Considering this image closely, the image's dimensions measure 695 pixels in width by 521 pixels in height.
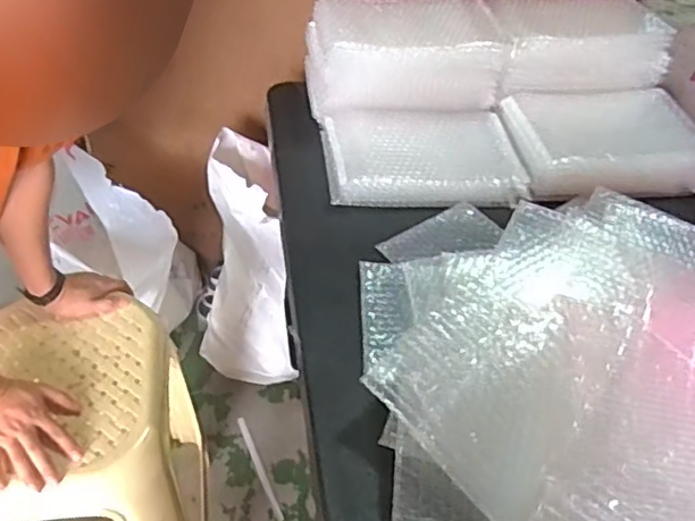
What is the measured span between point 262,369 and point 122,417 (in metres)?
0.716

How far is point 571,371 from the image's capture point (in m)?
0.667

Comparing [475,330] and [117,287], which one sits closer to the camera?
[475,330]

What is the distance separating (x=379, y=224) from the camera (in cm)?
100.5

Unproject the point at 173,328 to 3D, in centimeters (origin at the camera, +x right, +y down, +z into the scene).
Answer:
(-44.6, 17.4, 167.8)

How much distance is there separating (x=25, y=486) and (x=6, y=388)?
0.126 metres

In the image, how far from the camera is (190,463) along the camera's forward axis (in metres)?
1.480

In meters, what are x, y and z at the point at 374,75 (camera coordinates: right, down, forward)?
(0.042, -0.292, 1.048)

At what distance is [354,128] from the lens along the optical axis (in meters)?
1.063

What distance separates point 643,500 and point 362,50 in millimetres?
732

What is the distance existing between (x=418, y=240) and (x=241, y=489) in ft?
2.637

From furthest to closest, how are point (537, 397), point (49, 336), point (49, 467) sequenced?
point (49, 336)
point (49, 467)
point (537, 397)

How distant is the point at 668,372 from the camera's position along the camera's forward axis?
612mm

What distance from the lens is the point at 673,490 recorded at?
58.0 cm

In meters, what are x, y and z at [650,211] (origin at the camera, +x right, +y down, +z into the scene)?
(0.447, -0.072, 0.995)

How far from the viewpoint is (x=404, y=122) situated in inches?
43.37

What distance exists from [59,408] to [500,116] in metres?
0.819

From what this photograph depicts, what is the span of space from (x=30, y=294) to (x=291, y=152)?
0.458 meters

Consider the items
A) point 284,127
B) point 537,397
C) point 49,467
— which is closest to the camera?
point 537,397

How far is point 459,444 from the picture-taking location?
0.651m

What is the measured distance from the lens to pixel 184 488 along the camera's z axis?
1.462 m

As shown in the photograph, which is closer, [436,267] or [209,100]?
[436,267]

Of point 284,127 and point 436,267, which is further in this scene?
point 284,127
